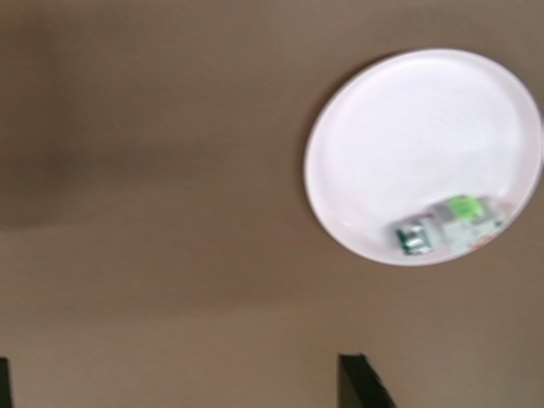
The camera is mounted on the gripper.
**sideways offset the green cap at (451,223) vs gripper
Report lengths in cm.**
20.3 centimetres right

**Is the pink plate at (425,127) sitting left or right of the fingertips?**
right

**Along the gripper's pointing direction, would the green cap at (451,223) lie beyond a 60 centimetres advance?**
nope

